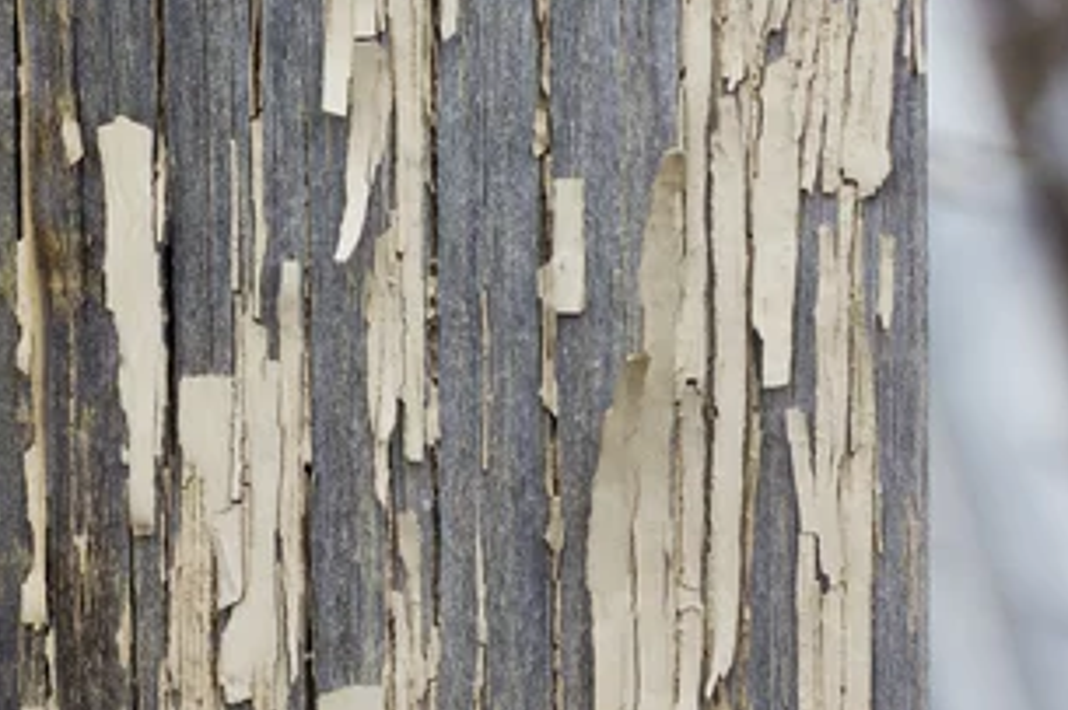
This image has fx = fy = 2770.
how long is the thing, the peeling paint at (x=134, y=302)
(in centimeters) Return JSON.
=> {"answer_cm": 3.5}
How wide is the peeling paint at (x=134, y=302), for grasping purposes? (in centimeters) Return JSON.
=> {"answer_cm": 0.4}
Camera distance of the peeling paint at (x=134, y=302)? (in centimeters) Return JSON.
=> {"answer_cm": 23.4}
